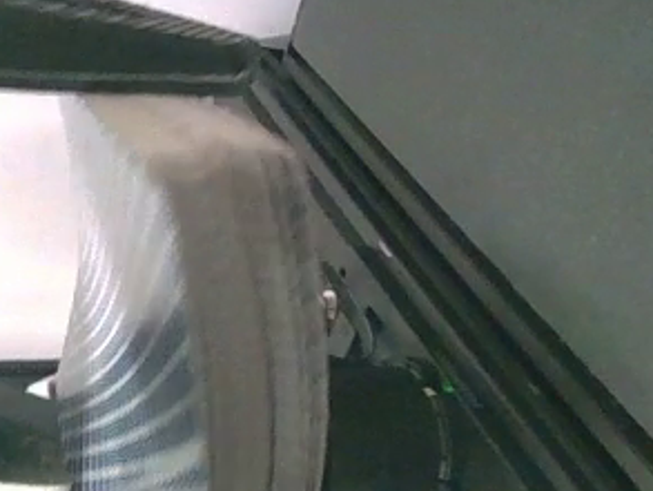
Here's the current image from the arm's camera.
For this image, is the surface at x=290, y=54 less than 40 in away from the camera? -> yes
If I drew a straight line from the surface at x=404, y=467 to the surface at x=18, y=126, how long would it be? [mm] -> roughly 351 mm
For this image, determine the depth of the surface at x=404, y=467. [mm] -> Depth: 344 mm.
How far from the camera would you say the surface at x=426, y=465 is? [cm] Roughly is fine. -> Estimated at 35 cm.
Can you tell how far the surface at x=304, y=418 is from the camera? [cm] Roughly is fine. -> That's 8 cm.
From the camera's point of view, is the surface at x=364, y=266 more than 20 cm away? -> yes
